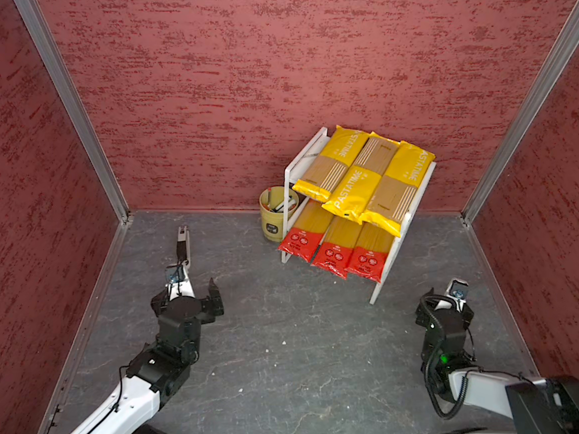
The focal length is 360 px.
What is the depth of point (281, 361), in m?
0.909
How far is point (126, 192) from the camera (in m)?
1.210
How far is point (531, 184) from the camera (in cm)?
97.6
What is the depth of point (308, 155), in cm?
89.3
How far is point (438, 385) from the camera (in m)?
0.684
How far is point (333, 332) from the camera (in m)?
0.962
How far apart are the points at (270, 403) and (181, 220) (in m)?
0.663
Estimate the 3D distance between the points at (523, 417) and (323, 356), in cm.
49.8
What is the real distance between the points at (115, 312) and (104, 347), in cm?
10.4
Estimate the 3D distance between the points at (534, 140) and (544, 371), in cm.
60.3
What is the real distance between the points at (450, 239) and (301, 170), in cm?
62.3
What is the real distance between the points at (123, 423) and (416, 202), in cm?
66.6
